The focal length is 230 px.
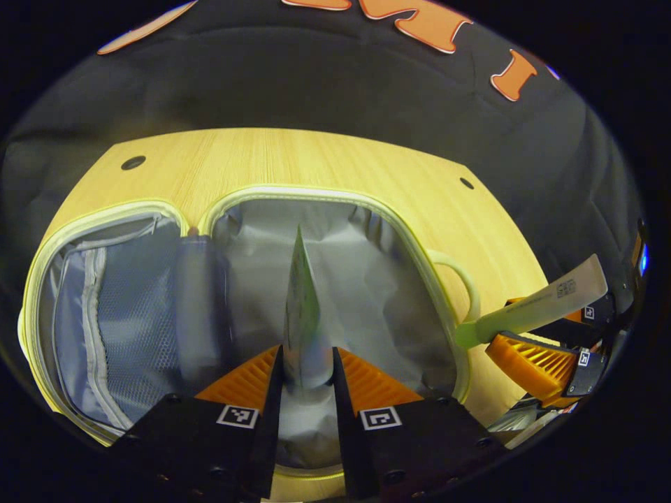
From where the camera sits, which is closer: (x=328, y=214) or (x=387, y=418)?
(x=387, y=418)

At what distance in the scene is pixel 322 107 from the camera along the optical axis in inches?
16.30

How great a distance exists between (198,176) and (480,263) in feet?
1.765

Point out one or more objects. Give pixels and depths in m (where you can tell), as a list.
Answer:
- open suitcase (345, 202): 0.242 m
- tube (301, 307)
- mesh pocket (132, 301)
- suitcase handle (474, 296)
- wooden bench (282, 157): 0.384 m

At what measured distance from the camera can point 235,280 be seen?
207mm

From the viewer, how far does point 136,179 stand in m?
0.261

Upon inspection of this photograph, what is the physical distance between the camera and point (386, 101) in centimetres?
41.2

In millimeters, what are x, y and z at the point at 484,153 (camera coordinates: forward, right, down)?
(585, 534, -387)

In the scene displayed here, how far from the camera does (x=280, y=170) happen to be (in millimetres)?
358

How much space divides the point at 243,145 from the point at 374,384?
47.7cm

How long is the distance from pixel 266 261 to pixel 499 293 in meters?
0.409

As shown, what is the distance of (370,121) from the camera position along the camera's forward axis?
1.549 ft

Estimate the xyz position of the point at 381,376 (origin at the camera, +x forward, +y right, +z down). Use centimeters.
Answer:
(10.3, 2.7, 7.7)

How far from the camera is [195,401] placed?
0.056 m

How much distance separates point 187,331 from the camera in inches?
4.90

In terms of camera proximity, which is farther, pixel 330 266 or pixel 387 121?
pixel 387 121

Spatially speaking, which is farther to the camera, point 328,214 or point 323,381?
point 328,214

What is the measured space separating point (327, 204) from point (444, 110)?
0.505m
